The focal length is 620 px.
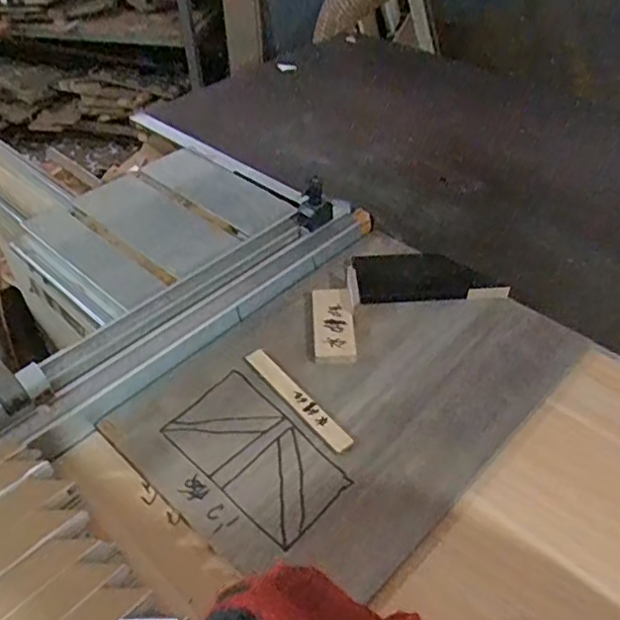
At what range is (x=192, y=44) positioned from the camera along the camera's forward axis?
99.58 inches

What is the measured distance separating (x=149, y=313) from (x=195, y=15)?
2.014 metres

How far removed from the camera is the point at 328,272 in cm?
88.6

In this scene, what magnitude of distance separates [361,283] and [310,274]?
76 mm

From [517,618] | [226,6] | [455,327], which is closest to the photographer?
[517,618]

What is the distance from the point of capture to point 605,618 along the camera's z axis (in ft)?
1.831

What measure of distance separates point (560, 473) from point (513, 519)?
0.085m

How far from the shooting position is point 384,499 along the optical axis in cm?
63.8

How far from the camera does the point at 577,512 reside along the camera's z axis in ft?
2.076

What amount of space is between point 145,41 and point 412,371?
2.361 m

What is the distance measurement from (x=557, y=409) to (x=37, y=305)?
1305 mm

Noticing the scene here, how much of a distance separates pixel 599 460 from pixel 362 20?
2216 mm

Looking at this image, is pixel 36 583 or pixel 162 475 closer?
pixel 36 583

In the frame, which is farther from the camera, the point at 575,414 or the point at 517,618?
the point at 575,414

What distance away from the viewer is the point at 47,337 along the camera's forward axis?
1643 mm

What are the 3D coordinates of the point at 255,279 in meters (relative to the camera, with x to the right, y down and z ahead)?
(-0.076, -0.042, 0.856)

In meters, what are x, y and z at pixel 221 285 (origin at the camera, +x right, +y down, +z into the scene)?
(-0.121, -0.034, 0.845)

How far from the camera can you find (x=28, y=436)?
0.675 metres

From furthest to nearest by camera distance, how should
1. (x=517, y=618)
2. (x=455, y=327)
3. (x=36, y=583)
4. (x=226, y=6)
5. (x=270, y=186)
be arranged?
(x=226, y=6), (x=270, y=186), (x=455, y=327), (x=517, y=618), (x=36, y=583)

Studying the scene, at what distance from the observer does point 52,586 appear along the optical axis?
0.504m

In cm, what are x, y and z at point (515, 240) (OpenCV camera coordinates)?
(39.8, -13.4, 120.1)

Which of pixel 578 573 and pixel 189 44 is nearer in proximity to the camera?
pixel 578 573

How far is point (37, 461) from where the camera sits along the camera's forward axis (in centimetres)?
58.7
